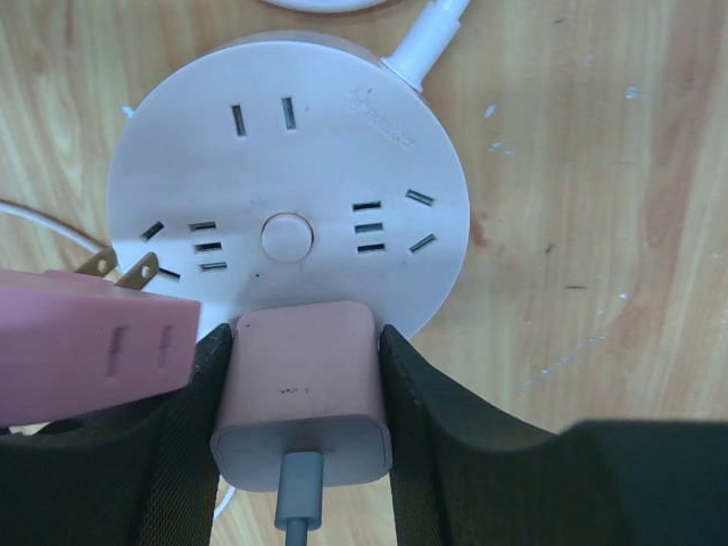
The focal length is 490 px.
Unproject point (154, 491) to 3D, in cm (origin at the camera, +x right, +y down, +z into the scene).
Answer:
(-3.3, 3.4, 7.3)

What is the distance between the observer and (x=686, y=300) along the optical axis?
0.586ft

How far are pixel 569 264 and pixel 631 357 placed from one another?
0.049 metres

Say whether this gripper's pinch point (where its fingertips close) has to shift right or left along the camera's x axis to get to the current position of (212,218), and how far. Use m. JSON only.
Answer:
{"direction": "left", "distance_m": 0.024}

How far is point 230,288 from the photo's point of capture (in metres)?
0.140

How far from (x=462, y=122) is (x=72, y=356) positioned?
12.6 cm

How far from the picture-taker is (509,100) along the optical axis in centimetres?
14.8

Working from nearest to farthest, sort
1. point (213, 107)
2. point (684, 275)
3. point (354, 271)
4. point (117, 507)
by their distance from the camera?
point (117, 507)
point (213, 107)
point (354, 271)
point (684, 275)

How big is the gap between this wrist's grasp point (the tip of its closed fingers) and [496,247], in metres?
0.071

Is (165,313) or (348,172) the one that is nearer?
(165,313)

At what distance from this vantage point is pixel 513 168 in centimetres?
15.7

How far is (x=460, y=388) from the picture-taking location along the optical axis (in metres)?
0.096

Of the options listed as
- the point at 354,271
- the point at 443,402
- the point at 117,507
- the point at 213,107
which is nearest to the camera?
the point at 117,507

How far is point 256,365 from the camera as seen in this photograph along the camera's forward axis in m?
0.118

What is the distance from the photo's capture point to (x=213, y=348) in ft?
0.383

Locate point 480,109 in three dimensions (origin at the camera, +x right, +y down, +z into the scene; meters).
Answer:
(0.035, -0.049, 0.149)

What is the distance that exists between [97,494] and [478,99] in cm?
13.8

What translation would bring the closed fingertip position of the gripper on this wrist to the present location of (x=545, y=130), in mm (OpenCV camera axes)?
(72, -62, 4)

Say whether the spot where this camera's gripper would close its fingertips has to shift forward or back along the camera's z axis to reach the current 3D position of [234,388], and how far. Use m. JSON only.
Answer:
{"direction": "back", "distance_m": 0.035}

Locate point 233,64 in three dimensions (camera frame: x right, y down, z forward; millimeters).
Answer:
(-31, -49, 113)

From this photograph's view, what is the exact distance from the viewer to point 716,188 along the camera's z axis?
16.0 cm

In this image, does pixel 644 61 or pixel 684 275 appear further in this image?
pixel 684 275

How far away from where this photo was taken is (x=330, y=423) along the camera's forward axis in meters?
0.107

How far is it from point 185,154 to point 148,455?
78 millimetres

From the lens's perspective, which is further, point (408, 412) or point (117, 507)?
point (408, 412)

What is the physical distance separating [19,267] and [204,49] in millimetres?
109

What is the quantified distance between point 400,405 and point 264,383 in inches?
1.32
